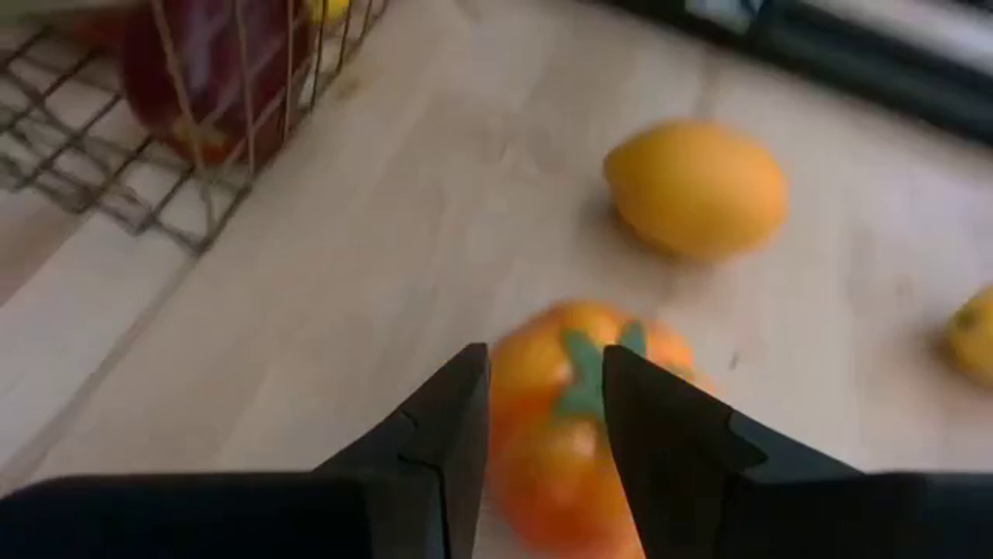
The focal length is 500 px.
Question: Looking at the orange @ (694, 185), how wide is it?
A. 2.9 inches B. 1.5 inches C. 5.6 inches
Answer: A

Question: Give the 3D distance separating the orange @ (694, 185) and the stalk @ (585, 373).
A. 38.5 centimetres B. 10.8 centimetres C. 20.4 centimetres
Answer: B

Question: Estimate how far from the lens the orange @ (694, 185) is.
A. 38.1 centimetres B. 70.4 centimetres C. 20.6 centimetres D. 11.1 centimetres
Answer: C

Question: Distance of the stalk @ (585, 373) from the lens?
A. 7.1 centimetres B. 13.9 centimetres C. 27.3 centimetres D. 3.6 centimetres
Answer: B

